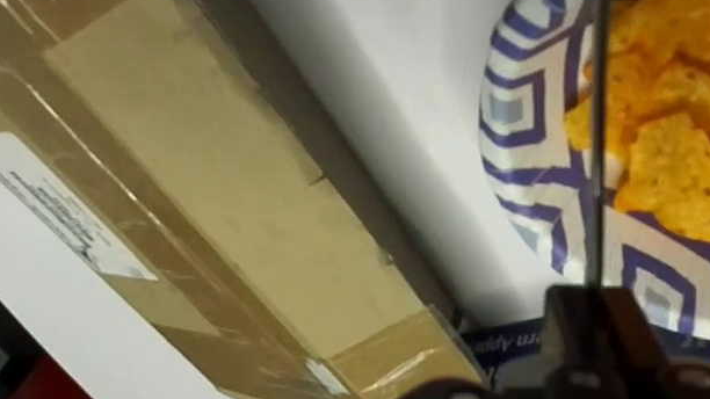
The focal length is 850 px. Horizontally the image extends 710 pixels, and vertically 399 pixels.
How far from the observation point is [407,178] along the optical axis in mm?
319

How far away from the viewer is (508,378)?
33.6cm

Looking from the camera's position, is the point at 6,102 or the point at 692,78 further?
the point at 6,102

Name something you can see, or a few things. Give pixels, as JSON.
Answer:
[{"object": "grey spatula", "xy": [599, 114]}]

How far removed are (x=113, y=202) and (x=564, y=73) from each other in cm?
15.3

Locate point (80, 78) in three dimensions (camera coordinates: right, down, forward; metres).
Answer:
(-0.072, -0.032, 0.235)

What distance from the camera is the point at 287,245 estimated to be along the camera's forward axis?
0.897ft

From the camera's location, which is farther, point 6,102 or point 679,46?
point 6,102

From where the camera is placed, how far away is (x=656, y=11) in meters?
0.212

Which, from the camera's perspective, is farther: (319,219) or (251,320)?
(251,320)

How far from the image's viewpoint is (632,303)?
153 mm

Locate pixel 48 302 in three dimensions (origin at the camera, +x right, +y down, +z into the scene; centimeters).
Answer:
(-18.2, 6.2, 52.6)

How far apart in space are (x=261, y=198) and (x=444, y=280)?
0.392 ft

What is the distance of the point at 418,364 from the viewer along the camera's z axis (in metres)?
0.311

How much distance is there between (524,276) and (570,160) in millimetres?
87

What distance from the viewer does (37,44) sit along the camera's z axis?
0.756ft

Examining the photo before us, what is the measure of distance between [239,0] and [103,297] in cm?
27.1

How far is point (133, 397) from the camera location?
593 mm
